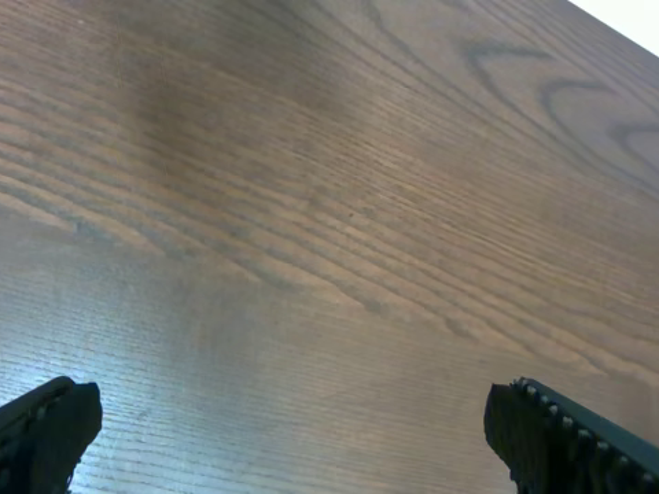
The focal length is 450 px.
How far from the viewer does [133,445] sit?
0.964 feet

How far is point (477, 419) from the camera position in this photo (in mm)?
408

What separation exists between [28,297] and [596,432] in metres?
0.306

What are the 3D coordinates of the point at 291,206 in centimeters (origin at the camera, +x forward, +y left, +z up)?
(34.2, 3.0, 3.1)

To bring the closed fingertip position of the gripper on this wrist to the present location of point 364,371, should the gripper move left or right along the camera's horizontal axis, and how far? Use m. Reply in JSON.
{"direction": "right", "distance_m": 0.036}

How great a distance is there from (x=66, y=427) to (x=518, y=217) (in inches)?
16.59

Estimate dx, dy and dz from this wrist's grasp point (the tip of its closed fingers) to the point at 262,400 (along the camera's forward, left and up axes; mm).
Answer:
(236, 42, -81)

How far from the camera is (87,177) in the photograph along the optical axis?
285 mm

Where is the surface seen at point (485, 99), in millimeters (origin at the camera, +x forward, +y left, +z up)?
(419, -142, 135)

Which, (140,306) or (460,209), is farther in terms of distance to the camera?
(460,209)

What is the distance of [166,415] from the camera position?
0.994 feet

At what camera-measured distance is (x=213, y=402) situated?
316 millimetres

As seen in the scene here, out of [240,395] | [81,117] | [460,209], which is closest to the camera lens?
[81,117]

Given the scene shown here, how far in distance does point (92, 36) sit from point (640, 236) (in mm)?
550

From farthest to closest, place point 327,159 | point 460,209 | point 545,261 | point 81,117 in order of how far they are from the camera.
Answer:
point 545,261 → point 460,209 → point 327,159 → point 81,117

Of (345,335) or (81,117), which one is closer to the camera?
(81,117)

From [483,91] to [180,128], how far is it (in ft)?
0.903

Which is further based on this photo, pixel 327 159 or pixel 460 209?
pixel 460 209

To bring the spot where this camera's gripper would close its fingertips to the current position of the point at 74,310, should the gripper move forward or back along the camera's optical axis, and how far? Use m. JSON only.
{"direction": "forward", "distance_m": 0.186}

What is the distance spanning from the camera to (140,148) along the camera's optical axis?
0.980 feet

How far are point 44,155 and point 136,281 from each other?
0.332 feet

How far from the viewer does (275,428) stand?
13.16 inches

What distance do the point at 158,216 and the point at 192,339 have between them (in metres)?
0.091

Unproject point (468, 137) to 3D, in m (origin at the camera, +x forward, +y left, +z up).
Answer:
(0.411, -0.124, 0.098)

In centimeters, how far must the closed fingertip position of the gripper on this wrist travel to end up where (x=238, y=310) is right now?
23.7

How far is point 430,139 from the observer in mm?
394

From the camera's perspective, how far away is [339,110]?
1.180ft
